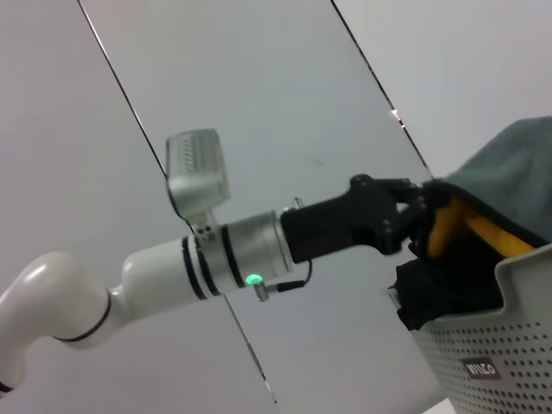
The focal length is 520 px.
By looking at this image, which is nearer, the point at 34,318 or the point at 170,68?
the point at 34,318

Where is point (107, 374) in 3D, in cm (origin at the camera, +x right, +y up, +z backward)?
(-24.4, -23.3, -73.8)

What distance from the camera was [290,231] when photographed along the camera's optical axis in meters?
0.430

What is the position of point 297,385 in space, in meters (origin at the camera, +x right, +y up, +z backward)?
(0.023, -0.267, -0.788)

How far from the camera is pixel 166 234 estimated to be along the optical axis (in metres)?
0.788

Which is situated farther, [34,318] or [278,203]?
[278,203]

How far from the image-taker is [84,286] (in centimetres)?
40.0

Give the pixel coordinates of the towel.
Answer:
[448,226]

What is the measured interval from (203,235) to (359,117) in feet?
1.758

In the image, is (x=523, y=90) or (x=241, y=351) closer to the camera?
(x=523, y=90)

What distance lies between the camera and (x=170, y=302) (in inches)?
16.95

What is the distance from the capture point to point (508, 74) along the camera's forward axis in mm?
668

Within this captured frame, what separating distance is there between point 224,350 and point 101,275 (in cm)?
21.0

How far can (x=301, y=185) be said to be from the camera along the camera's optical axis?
848mm

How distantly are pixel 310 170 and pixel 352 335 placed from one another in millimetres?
271

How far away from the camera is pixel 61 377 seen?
725mm

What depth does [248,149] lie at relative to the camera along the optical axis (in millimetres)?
843

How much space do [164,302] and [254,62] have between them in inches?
21.69
